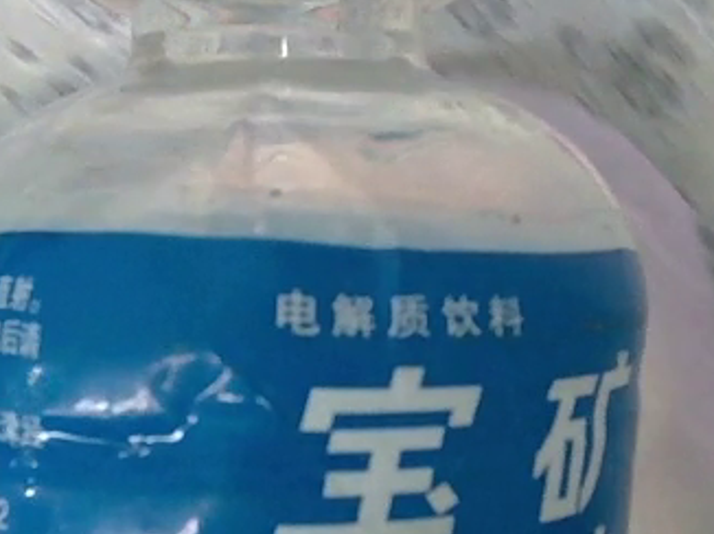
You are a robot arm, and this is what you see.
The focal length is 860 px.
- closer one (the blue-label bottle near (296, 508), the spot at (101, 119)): The blue-label bottle near (296, 508)
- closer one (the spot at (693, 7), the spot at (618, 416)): The spot at (618, 416)
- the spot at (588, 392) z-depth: 6.5 centimeters
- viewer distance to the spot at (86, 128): 7.2 centimeters
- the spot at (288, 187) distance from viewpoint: 6.3 centimeters
